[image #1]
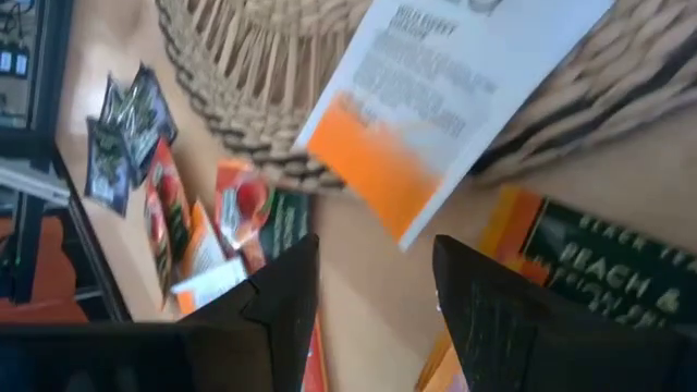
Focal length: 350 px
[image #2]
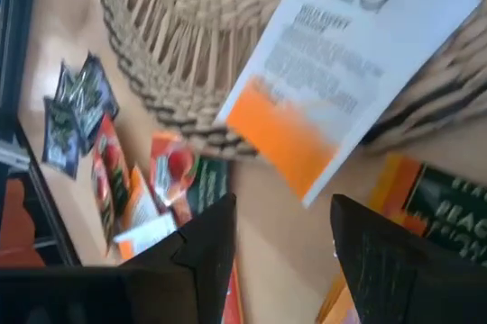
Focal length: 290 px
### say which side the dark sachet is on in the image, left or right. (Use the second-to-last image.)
left

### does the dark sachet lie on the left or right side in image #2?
left

